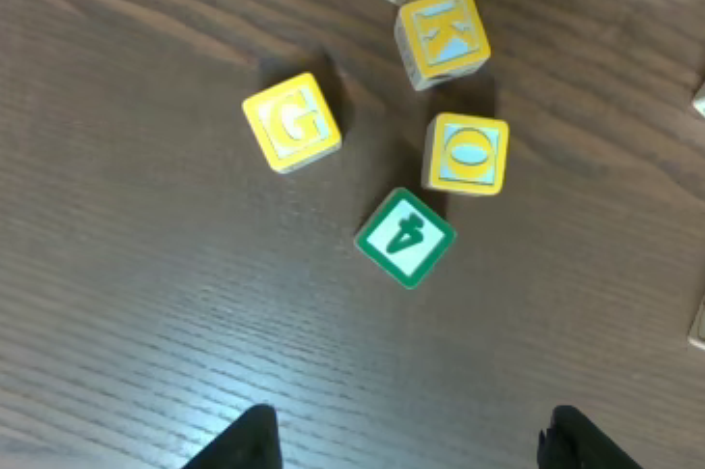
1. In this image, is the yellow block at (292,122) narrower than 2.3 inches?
yes
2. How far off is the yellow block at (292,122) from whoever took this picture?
9.6 inches
